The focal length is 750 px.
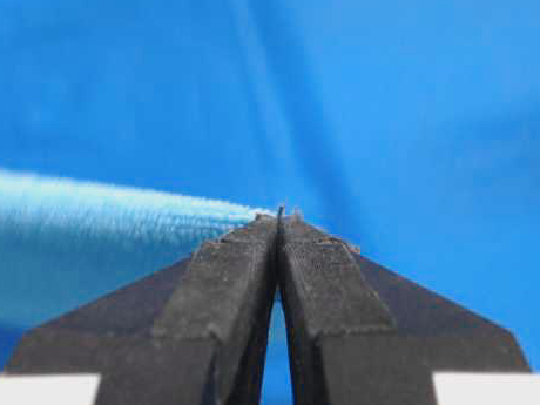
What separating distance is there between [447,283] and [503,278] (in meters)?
0.023

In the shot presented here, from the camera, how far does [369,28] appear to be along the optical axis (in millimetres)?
373

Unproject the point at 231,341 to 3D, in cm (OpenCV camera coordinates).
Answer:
(-0.5, 1.9, 10.2)

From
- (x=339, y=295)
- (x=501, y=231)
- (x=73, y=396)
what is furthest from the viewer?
(x=501, y=231)

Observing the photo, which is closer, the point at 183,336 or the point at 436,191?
the point at 183,336

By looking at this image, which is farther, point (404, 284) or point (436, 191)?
point (436, 191)

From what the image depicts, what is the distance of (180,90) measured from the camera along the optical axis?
380 mm

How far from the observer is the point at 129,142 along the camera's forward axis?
1.227 ft

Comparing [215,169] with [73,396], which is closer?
[73,396]

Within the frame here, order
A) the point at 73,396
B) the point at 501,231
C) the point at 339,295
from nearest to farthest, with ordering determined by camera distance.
the point at 73,396 < the point at 339,295 < the point at 501,231

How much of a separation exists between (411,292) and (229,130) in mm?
264

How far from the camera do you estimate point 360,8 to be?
0.378 meters

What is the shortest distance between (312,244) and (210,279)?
2.9 cm

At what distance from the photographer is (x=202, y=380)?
0.085 meters

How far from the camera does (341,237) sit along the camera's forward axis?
335mm

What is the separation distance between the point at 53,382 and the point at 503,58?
319mm

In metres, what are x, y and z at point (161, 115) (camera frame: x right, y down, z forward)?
(-0.055, -0.044, 0.376)

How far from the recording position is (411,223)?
1.092 ft

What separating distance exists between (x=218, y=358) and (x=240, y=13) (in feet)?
1.058

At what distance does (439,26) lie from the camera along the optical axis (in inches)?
14.43

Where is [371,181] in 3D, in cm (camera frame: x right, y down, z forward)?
(4.7, -1.0, 34.4)

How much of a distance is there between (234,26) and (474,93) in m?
0.127

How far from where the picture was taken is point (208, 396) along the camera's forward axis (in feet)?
0.284
